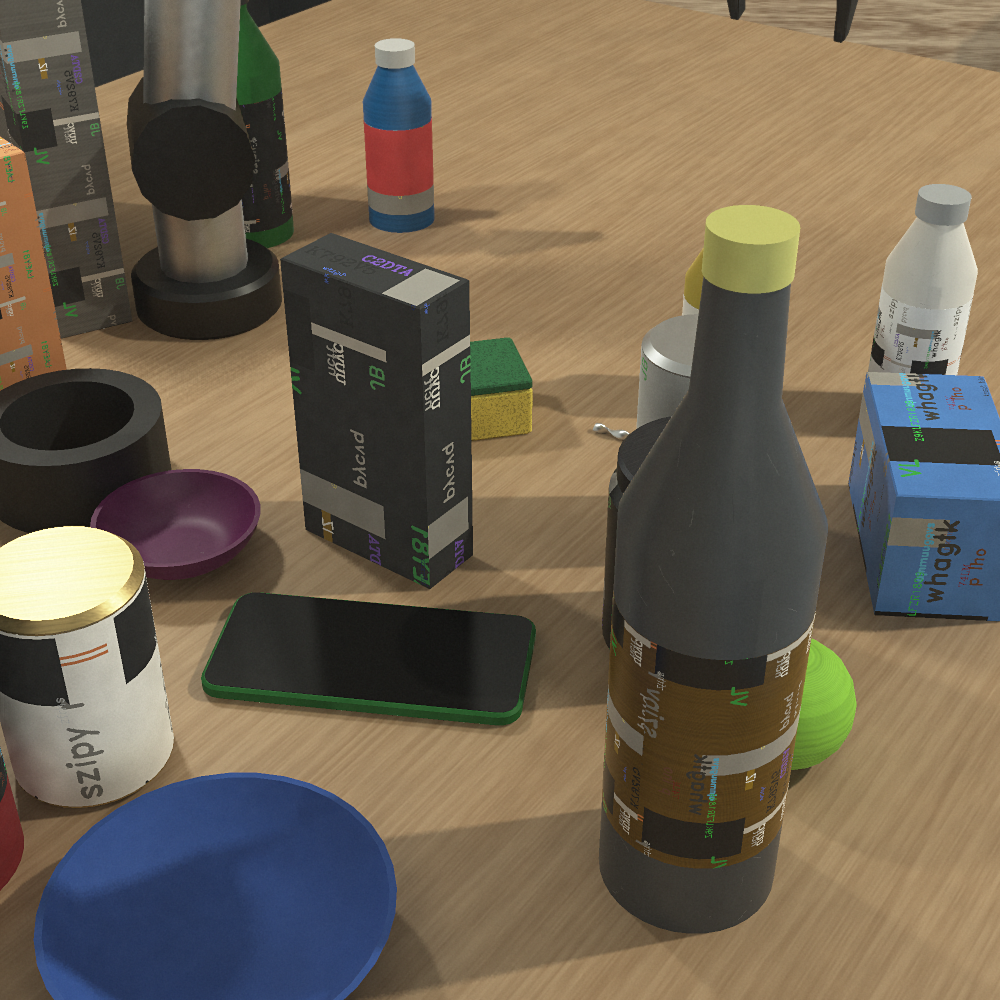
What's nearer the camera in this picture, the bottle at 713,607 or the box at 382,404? The bottle.
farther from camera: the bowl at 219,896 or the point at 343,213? The point at 343,213.
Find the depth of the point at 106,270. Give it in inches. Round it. Approx. 40 inches.
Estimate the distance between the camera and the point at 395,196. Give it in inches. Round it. Approx. 46 inches.
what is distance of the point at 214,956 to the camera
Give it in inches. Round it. Approx. 24 inches.
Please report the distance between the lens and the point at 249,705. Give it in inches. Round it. Approx. 29 inches.
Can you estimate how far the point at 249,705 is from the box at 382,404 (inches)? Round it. Approx. 6 inches.
